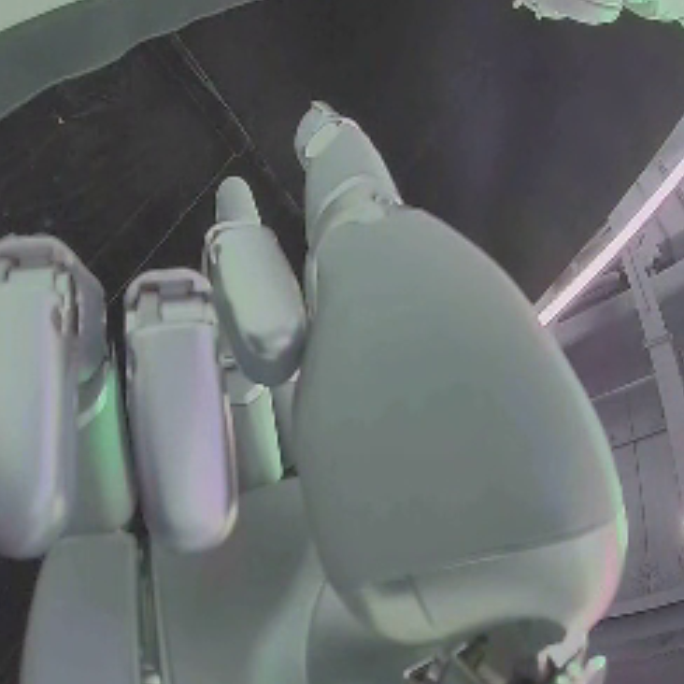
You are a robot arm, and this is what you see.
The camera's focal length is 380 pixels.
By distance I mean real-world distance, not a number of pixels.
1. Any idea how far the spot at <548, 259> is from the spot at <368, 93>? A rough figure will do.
around 82cm
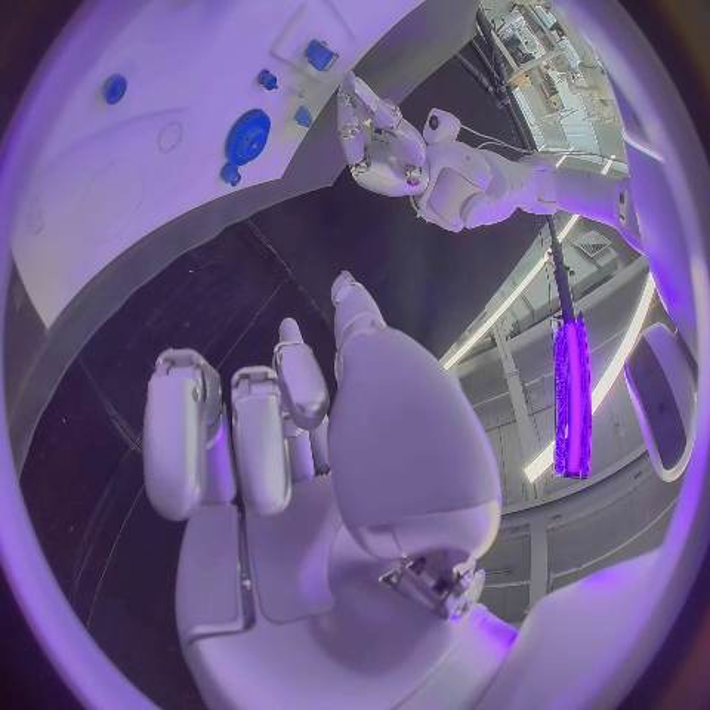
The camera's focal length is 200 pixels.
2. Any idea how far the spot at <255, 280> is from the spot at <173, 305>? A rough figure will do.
around 34cm
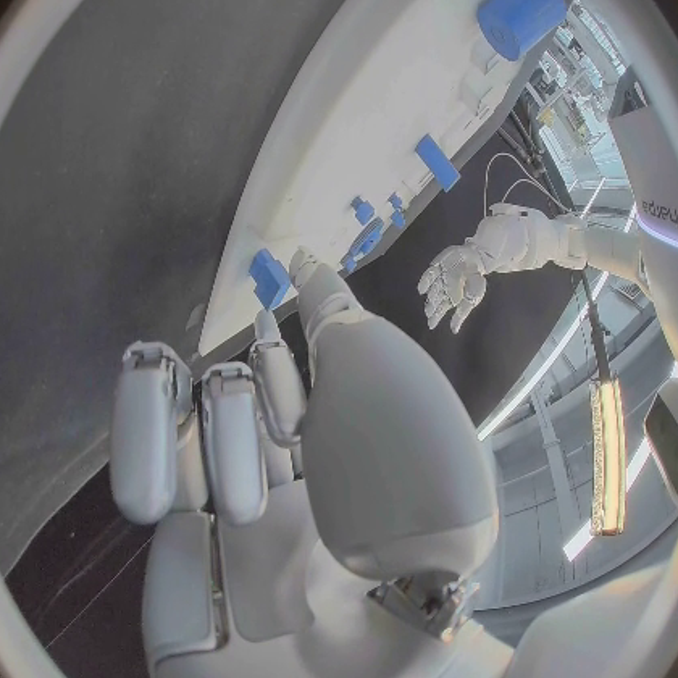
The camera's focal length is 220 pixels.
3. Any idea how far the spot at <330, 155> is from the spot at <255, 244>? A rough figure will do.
around 5cm
